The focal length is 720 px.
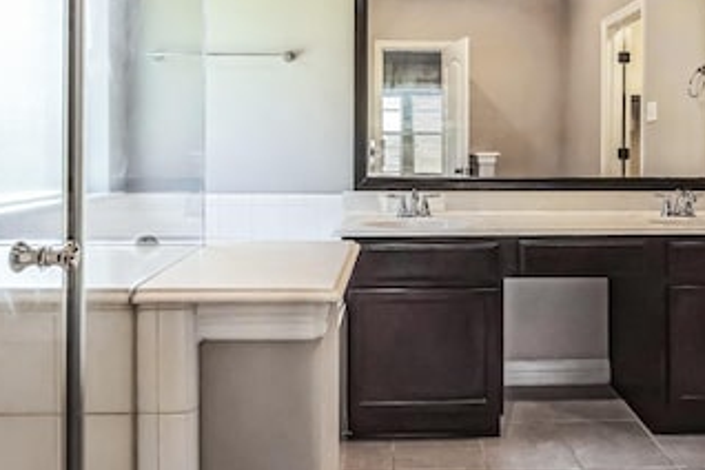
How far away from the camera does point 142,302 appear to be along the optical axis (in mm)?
1168

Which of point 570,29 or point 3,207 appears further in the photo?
point 570,29

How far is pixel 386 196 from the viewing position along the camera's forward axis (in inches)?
118

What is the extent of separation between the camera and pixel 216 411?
1.22 meters

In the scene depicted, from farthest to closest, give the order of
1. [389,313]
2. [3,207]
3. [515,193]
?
[515,193], [389,313], [3,207]

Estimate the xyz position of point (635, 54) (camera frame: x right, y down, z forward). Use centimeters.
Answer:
(119, -76, 288)

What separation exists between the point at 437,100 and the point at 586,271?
3.08 feet

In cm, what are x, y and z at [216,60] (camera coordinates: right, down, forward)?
(-56, -73, 297)

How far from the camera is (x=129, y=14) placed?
1.83 m

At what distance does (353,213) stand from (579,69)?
113 centimetres

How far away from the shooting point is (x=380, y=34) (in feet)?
9.63

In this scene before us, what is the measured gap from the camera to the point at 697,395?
252 cm

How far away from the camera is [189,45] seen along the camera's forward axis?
7.20 ft

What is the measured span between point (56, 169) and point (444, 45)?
200cm

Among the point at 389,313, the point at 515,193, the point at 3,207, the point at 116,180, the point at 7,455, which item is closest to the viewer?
the point at 7,455

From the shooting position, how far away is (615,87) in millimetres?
2892

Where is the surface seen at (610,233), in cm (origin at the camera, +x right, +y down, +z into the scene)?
(95, -1, 256)

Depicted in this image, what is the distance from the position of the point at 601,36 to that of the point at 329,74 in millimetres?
1164

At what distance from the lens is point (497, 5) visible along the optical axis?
2.92 metres

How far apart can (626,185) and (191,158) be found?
1806 millimetres

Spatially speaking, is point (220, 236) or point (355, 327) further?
point (220, 236)

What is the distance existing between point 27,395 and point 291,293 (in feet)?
1.47

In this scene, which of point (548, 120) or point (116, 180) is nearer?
point (116, 180)
